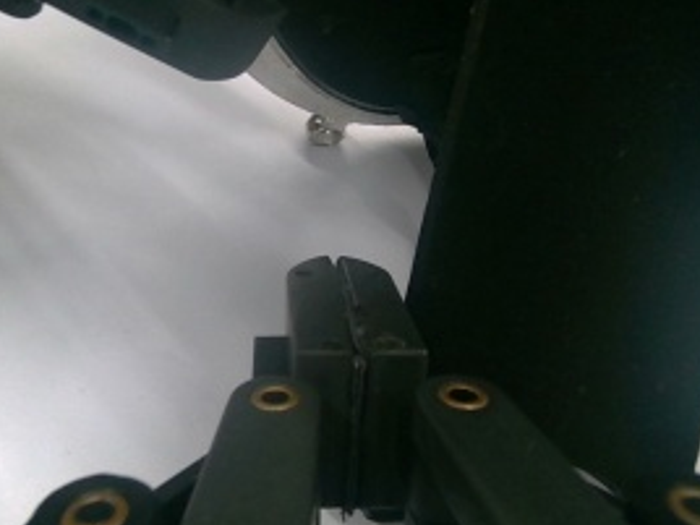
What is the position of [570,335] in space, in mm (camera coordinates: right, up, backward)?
(33, -11, -91)

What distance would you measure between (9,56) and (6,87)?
2.0 centimetres

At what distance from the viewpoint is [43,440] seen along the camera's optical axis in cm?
12.0

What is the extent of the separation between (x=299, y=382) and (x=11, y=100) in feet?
0.57

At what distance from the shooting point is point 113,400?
0.416ft

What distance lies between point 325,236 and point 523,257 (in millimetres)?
78

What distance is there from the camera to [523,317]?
3.56 inches

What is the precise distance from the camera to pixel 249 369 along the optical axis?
0.440ft

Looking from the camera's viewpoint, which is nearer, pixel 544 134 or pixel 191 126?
pixel 544 134

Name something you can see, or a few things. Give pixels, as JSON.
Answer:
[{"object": "black back stand", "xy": [581, 189]}]

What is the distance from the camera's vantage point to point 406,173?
0.581 feet

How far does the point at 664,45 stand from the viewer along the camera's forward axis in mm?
113

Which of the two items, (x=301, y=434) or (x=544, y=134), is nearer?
(x=301, y=434)

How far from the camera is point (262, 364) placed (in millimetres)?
85

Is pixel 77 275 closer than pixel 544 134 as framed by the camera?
No

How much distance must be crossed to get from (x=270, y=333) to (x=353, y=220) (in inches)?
1.71

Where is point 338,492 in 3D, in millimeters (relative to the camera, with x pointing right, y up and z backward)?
(-2, -32, -80)

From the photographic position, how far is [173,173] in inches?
6.71
